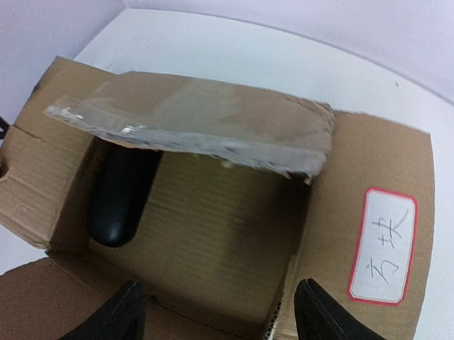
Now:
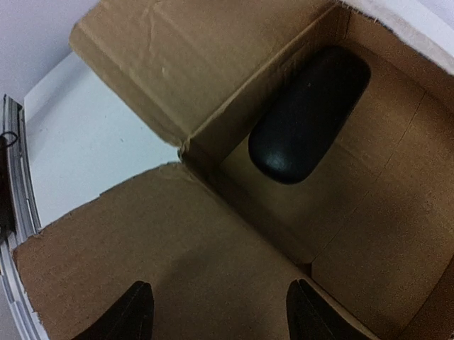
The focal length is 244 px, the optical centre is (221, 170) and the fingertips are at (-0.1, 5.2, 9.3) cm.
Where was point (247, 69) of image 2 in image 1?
[62, 186]
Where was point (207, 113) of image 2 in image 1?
[51, 223]
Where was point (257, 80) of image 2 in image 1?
[72, 189]
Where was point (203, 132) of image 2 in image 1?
[54, 234]
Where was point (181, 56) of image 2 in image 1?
[28, 197]
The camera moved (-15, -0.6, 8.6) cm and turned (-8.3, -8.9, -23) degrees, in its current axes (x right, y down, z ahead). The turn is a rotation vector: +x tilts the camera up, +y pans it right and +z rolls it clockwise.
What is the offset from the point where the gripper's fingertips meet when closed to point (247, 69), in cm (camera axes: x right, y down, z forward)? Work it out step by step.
In image 1: (62, 186)
Lens distortion: too large to triangulate
Depth ≈ 17.4 cm
Right of the camera ≈ 2.0 cm
Down from the camera ≈ -7.7 cm
Offset = (right, down, depth) - fingertips = (2.0, -7.7, 17.4) - (-0.1, 5.2, 9.3) = (2.1, -12.9, 8.1) cm
Between the fingers? no
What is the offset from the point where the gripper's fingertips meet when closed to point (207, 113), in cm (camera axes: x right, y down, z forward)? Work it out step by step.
In image 1: (51, 223)
Lens distortion: too large to triangulate
Depth ≈ 17.3 cm
Right of the camera = (x - centre x) × depth / focal length = (207 - 221) × 17.3 / 244 = -1.0 cm
Down from the camera = (y - centre y) × depth / focal length = (113 - 170) × 17.3 / 244 = -4.0 cm
Offset = (right, down, depth) - fingertips = (-1.0, -4.0, 17.3) - (-0.1, 5.2, 9.3) = (-0.9, -9.2, 8.0) cm
Between the fingers? no
